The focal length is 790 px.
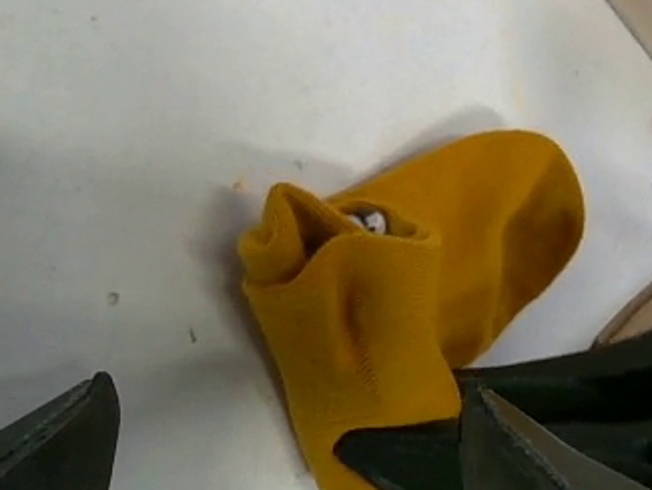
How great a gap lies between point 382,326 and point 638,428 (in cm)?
7.1

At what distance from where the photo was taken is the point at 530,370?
0.727ft

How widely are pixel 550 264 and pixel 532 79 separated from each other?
0.237 ft

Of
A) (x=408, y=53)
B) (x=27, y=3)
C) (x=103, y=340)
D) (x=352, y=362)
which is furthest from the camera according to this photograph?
(x=408, y=53)

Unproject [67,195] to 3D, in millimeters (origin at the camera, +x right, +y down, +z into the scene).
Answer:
(-52, -10, 160)

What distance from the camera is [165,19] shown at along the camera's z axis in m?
0.17

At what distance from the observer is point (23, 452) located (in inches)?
4.03

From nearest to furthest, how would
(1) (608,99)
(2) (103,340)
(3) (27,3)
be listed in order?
(3) (27,3), (2) (103,340), (1) (608,99)

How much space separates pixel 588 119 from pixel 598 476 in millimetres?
277

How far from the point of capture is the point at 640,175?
41.2 cm

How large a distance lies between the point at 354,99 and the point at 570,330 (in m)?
0.20

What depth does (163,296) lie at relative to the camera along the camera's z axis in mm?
182

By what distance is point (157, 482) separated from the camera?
188mm

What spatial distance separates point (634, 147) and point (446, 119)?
17.7cm

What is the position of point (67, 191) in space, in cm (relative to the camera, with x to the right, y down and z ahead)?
(-5.2, -1.1, 16.0)

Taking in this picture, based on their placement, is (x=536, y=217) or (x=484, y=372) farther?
(x=536, y=217)

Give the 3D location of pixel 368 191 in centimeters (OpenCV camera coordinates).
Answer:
(1.2, -1.5, 22.6)

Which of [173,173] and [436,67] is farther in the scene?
[436,67]

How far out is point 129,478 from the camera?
18.1 cm

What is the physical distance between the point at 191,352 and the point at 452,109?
126 millimetres

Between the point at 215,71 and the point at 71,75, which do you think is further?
the point at 215,71

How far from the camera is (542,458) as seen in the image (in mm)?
103

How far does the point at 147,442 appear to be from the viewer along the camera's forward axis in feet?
0.60
